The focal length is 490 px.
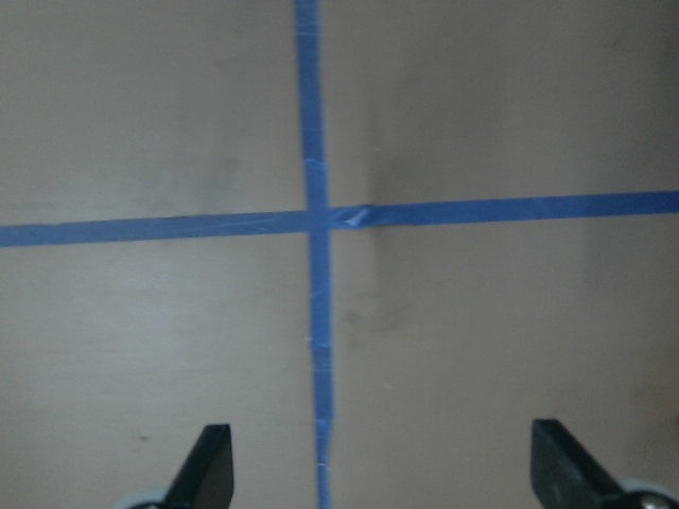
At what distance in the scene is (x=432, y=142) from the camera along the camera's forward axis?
0.21 meters

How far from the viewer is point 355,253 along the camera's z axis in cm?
22.2

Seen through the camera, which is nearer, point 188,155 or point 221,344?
point 188,155

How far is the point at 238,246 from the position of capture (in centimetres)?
22.3

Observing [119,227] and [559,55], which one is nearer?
[559,55]

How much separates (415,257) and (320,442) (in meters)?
0.11

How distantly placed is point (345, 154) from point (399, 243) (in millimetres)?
46

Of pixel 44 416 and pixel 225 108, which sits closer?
pixel 225 108

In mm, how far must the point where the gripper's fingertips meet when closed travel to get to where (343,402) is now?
84

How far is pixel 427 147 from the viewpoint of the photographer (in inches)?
8.24

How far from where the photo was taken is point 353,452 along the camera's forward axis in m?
0.25

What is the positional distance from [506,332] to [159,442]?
0.18m

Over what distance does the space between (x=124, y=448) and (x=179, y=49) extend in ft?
0.64

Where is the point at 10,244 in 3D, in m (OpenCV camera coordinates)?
(-0.152, -0.005, 0.225)

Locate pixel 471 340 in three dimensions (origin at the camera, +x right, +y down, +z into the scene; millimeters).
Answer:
(61, 40, 232)

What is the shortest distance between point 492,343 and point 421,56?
0.433 ft

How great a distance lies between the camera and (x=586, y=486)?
0.368ft

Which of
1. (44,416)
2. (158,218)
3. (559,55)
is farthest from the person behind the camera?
(44,416)

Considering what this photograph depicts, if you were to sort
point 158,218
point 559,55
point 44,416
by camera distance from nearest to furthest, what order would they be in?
1. point 559,55
2. point 158,218
3. point 44,416

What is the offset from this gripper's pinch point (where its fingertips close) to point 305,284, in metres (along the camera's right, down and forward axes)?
(-0.029, -0.045, 0.066)

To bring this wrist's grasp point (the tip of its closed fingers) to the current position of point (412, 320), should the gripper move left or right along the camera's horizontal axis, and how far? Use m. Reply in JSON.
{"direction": "right", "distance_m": 0.021}

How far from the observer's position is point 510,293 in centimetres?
22.5

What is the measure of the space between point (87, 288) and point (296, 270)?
0.10 meters

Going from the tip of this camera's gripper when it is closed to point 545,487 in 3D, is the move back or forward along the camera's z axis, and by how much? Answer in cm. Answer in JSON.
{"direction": "back", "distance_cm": 2.5}

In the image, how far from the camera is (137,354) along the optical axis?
0.780 feet

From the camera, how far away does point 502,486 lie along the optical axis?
253mm

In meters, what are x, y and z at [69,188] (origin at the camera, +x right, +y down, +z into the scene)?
(-0.120, -0.030, 0.217)
